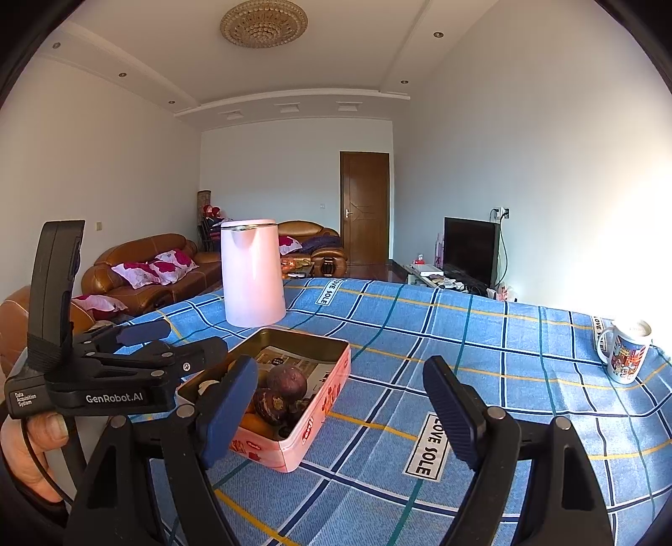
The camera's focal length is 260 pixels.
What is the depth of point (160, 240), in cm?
262.2
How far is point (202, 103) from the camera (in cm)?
280.3
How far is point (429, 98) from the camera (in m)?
2.32
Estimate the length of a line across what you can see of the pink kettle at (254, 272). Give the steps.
Physical size ~ 12.3 cm
Edges: (222, 275), (281, 270)
Size in the image = sqrt((281 - 222)**2 + (275 - 270)**2) = 59 px
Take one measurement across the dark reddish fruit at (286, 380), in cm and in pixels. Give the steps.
Physical size ~ 4.9 cm
Edges: (270, 369), (305, 393)
Size in the image = sqrt((305 - 270)**2 + (393 - 369)**2) = 42 px
